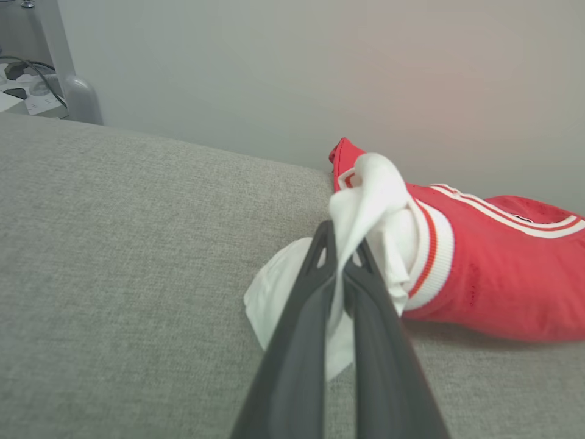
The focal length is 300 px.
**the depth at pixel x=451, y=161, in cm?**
44.3 cm

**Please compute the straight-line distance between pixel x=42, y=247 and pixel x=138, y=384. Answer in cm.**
8.3 cm

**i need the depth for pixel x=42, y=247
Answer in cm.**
15.1 cm

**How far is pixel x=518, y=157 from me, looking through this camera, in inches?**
16.6 in

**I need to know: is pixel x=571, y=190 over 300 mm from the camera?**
Yes

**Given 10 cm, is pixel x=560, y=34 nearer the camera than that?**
No

